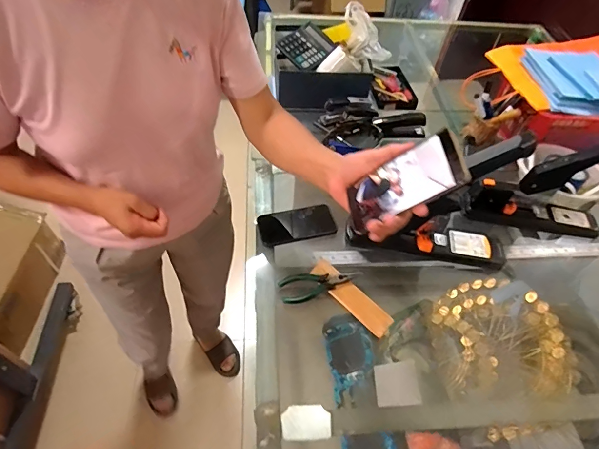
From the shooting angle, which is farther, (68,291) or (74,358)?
(74,358)

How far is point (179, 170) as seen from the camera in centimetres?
72.4

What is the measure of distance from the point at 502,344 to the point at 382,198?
3.973ft

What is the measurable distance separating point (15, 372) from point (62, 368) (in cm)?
70.8

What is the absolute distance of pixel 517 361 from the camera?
53.89 inches

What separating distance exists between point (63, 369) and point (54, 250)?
58.6cm

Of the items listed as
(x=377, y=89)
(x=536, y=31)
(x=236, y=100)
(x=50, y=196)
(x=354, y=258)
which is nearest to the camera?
(x=50, y=196)

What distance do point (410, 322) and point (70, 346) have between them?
5.339 ft

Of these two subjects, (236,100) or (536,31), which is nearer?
(236,100)

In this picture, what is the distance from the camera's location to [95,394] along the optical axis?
6.188 ft

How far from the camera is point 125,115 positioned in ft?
2.06

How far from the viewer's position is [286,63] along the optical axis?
113.7 cm

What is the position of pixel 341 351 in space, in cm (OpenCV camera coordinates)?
(16.3, 49.0, 149.6)

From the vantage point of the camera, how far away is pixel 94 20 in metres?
0.55

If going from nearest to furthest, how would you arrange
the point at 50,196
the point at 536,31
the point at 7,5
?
the point at 7,5
the point at 50,196
the point at 536,31

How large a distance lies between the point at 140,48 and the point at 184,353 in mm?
1248

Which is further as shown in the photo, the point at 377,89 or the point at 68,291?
the point at 68,291

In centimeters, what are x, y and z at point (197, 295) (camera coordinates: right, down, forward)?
(-32.1, 22.3, 121.2)

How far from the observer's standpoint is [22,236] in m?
1.60

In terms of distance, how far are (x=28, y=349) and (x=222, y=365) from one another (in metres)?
0.81

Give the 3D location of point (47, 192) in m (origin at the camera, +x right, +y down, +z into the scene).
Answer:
(-0.426, -0.054, 0.651)

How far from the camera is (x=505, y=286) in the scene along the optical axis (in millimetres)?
1455

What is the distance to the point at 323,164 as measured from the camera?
0.62 metres
